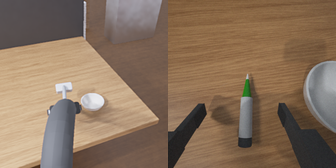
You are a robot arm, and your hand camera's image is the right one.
- Determine whether the marker near (246, 117) is positioned at a distance of less than 20 cm from the camera. (Y/N)
= Y
- What is the depth value of pixel (172, 83) (cm)?
= 15.0
- Give me the difference in range between pixel (238, 44) and pixel (244, 120), the first being farther. Answer in cm.
= 6.9
- Kindly provide the distance between the marker near (246, 117) and the bowl near (322, 93). Answer in cm.
= 13.4
- Estimate the camera's range to the bowl near (322, 93). Answer in cm.
= 15.3
- How far into the scene is pixel (194, 29), counting from the camera (cm)?
= 19.6
- What depth does the camera see pixel (262, 85) at (cm)?
= 15.7
